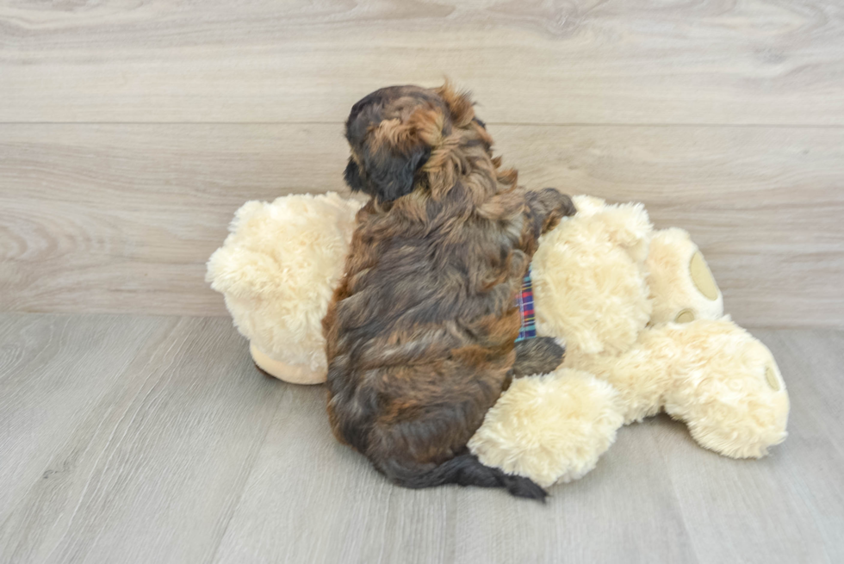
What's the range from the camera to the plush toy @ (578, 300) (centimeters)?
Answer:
53.0 centimeters
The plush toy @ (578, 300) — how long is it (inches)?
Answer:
14.2 inches
